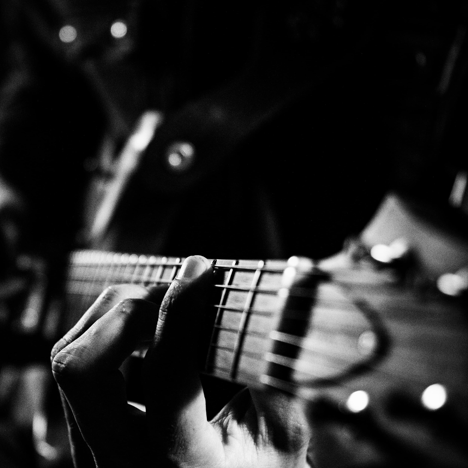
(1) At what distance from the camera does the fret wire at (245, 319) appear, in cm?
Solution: 27.6 cm
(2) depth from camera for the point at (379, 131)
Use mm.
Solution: 337 mm
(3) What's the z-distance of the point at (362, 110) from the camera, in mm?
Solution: 348 mm
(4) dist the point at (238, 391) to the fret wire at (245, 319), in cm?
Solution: 2.8 cm
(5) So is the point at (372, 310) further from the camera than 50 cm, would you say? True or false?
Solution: False
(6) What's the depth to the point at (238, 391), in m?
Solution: 0.283 m
